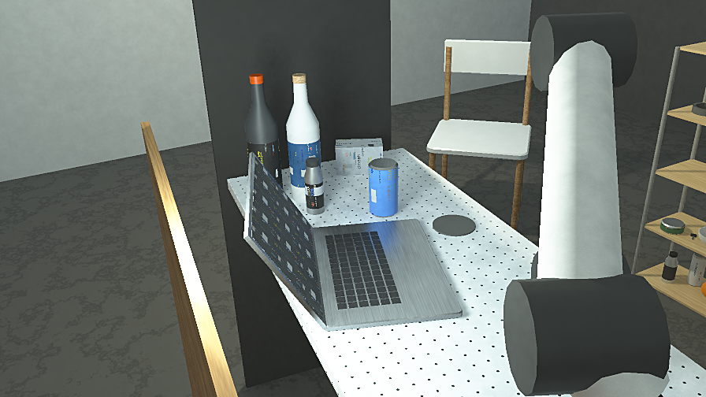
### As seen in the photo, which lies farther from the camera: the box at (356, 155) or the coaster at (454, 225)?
The box

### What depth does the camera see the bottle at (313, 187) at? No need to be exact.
About 1.4 meters

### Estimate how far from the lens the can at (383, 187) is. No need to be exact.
About 1.4 meters

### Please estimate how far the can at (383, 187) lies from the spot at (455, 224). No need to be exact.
About 0.2 meters

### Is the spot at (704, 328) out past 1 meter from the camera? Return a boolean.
True

